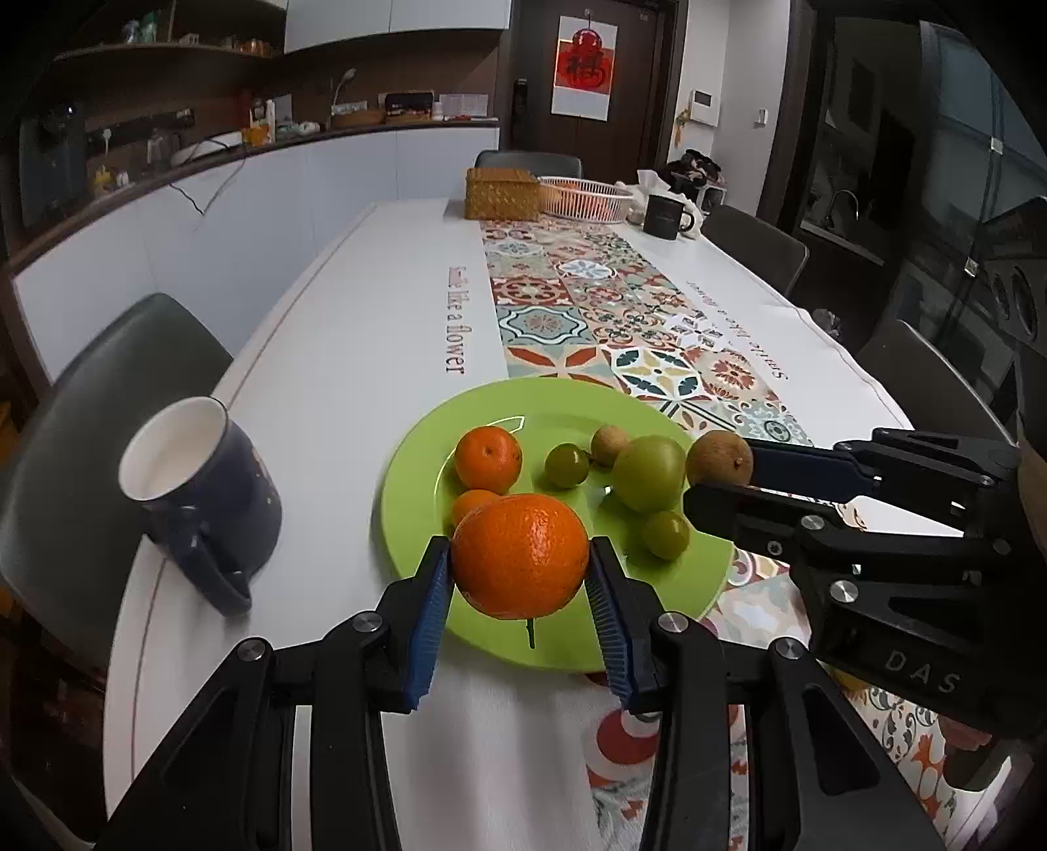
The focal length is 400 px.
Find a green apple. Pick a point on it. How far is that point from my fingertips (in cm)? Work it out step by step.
Where the fingertips would meet: pixel (518, 550), depth ≈ 13.1 cm
Green apple: pixel (648, 468), depth ≈ 22.0 cm
Forward = object depth − fingertip depth = 22.0 − 13.1 = 8.9 cm
Right of the fingertips ≈ 7.4 cm
Down from the fingertips ≈ -2.2 cm
Straight-line distance = √(forward² + right² + down²) = √(8.9² + 7.4² + (-2.2)²) = 11.8 cm
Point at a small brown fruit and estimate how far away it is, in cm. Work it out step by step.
Position in the image: (608, 441)
Edge pixels: (596, 461), (618, 427)
Apparent size = √((618 − 596)² + (461 − 427)²) = 40 px
Real size ≈ 2.7 cm
Distance = focal length × real size / apparent size = 400 × 2.7 / 40 = 27.0 cm
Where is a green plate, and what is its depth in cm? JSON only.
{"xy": [547, 412], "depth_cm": 29.7}
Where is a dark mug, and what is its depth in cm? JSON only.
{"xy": [209, 515], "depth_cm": 15.3}
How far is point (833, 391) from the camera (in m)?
0.401
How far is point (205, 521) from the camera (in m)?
0.151
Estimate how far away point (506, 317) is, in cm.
43.0
